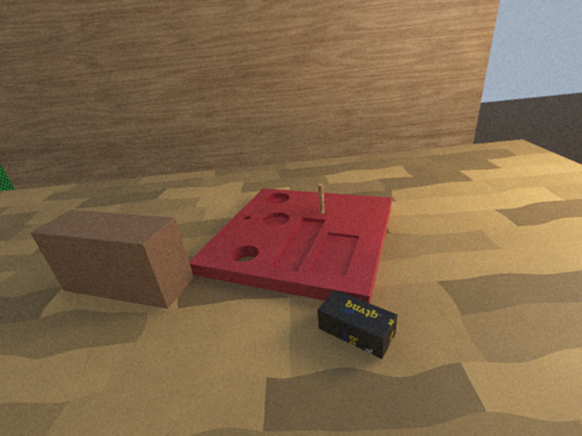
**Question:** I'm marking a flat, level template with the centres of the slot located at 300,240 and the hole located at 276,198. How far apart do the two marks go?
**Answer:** 0.13m

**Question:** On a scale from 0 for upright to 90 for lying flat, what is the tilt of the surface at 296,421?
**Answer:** 90°

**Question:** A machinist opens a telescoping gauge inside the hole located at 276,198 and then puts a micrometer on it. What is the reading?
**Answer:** 0.04m

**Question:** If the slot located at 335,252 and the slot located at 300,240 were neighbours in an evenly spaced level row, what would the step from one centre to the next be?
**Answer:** 0.05m

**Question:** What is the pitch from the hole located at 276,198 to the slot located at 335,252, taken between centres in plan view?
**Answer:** 0.18m

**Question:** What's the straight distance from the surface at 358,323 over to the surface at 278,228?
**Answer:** 0.20m

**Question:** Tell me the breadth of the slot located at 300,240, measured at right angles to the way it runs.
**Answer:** 0.03m

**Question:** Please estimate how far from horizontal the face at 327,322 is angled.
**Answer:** 90°

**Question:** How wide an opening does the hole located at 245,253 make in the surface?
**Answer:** 0.03m

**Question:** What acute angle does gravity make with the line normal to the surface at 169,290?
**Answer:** 90°

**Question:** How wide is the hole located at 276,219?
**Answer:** 0.04m

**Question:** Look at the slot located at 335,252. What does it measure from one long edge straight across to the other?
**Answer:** 0.04m

